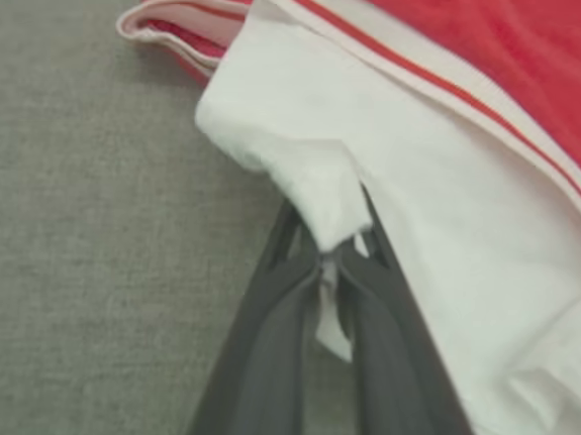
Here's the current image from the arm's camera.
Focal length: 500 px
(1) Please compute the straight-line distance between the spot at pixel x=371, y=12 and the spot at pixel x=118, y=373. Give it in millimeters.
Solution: 129
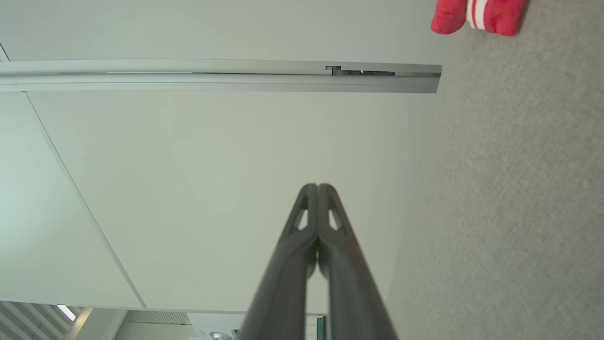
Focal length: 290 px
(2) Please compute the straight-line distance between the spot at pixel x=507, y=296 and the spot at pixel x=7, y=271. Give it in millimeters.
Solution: 1597
